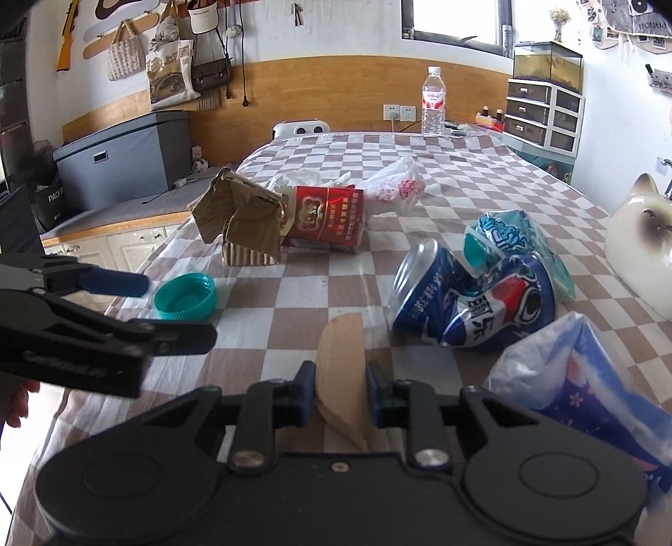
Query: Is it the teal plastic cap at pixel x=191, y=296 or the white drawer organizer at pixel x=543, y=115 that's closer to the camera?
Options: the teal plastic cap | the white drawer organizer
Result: the teal plastic cap
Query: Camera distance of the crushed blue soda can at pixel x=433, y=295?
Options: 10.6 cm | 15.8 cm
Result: 15.8 cm
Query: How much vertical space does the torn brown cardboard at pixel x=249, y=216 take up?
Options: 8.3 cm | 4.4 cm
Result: 8.3 cm
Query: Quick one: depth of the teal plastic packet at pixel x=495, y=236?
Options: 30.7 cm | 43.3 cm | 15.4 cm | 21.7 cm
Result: 21.7 cm
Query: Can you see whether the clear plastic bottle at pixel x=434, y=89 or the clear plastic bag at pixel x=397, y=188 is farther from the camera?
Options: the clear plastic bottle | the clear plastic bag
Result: the clear plastic bottle
